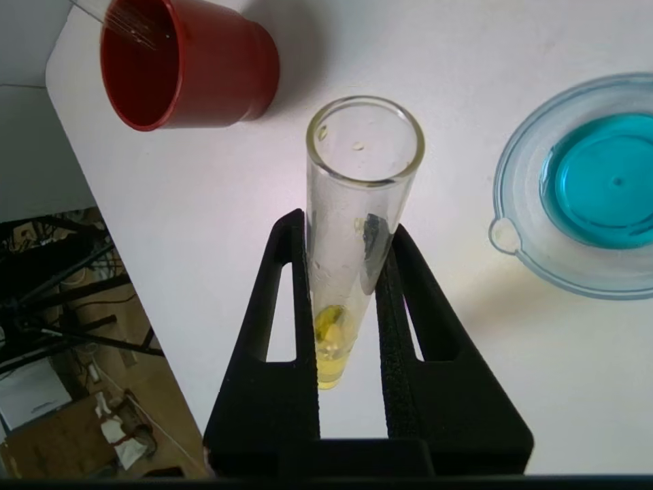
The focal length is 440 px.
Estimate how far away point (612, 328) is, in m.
0.219
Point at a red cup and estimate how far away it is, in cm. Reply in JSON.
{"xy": [199, 82], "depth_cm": 24.6}
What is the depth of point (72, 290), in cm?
140.7
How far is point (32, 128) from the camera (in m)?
0.609
